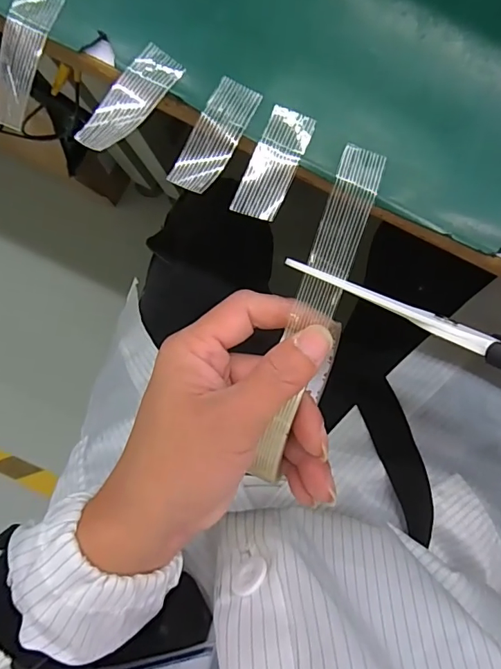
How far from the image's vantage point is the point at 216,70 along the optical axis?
0.662ft

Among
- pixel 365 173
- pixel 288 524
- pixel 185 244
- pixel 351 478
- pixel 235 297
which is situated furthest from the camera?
pixel 185 244

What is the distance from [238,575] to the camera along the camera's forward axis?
0.799 ft

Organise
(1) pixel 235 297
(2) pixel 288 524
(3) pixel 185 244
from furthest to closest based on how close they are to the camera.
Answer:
(3) pixel 185 244 > (2) pixel 288 524 > (1) pixel 235 297

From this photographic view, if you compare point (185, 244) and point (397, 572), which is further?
point (185, 244)

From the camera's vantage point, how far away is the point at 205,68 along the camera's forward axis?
20.2 centimetres

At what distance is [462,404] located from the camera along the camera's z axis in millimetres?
377

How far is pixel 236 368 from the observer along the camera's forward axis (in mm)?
237

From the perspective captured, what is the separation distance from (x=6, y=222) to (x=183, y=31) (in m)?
0.953

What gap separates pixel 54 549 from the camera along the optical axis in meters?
0.208

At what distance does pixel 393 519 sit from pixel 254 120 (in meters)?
0.278

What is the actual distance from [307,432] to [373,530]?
96mm

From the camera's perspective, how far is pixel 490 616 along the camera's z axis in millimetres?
272

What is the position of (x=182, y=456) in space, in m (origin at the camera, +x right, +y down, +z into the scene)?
(-0.028, 0.050, 0.197)

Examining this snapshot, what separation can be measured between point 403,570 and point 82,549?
0.518 ft

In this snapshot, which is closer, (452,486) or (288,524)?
(288,524)

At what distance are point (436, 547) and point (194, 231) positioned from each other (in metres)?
0.343

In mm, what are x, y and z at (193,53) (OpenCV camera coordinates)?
(-26, -127, 202)

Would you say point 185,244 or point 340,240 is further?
point 185,244

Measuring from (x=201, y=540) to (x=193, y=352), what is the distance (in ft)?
0.460

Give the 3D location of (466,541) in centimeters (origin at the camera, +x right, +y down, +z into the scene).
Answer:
(15.4, 14.6, 33.4)

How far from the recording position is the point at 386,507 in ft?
1.096

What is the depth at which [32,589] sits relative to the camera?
8.02 inches
